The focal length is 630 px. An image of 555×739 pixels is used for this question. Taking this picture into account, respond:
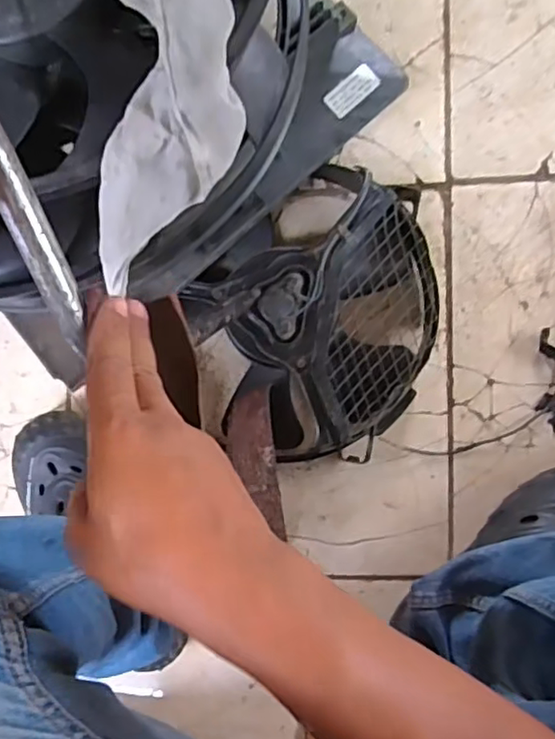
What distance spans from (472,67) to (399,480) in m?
0.411

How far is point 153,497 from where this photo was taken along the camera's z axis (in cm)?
24.5

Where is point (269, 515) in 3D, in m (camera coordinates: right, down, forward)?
(-0.008, 0.152, 0.626)

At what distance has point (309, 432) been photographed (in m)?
0.634

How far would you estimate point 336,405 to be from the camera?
0.608 metres

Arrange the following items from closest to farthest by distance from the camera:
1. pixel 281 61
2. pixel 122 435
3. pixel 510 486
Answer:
pixel 122 435 < pixel 281 61 < pixel 510 486

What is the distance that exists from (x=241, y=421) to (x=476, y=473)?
9.78 inches

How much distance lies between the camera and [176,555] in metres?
0.239

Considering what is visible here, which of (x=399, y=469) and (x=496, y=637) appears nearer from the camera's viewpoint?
(x=496, y=637)

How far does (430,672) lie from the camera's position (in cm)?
24.1

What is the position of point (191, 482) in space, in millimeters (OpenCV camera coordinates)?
(-36, 49, 255)

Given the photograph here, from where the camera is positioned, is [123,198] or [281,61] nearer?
[123,198]

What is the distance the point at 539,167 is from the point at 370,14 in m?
0.225

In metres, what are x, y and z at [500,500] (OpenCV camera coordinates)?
(0.224, 0.139, 0.648)

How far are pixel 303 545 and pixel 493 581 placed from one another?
196mm

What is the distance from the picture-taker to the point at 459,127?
2.286 ft

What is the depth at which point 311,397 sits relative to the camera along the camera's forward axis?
61.4 centimetres

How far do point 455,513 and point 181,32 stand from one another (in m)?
0.484

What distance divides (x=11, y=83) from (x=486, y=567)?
0.530 meters

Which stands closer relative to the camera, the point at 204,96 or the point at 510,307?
the point at 204,96

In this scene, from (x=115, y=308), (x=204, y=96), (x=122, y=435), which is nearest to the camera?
(x=122, y=435)

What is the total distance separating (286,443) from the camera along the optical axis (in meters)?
0.643

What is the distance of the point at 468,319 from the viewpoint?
2.219 feet
